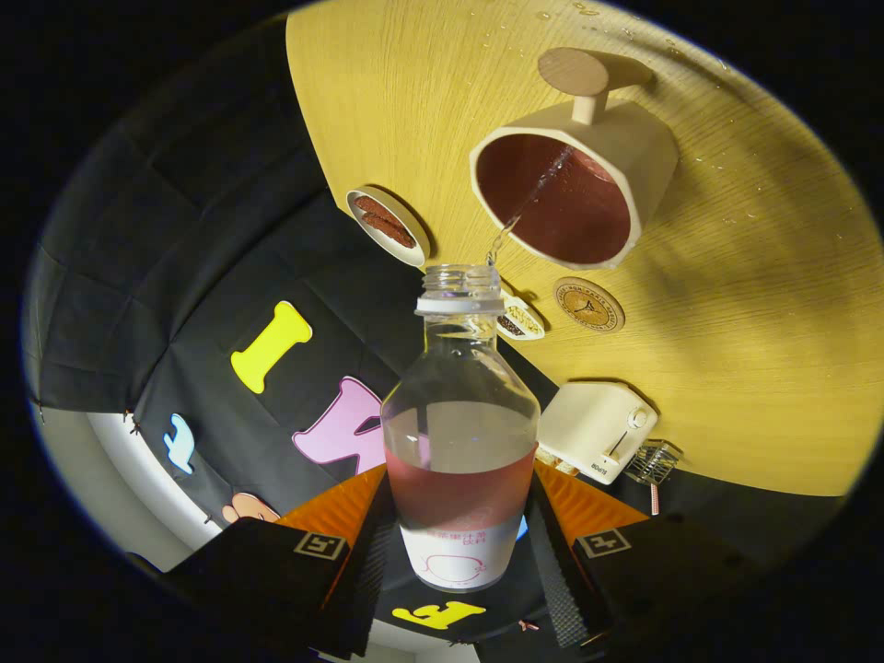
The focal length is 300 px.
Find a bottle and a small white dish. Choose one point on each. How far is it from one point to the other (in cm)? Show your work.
Bottle: pixel (459, 415), depth ≈ 9.7 cm
Small white dish: pixel (393, 208), depth ≈ 42.9 cm
Gap in the image plane ≈ 29.8 cm
Depth gap = 42.9 - 9.7 = 33.2 cm
Distance = √(gap in the image plane² + depth gap²) = √(29.8² + 33.2²) = 44.6 cm
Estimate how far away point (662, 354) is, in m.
0.333
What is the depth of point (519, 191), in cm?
16.1
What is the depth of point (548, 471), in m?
0.128
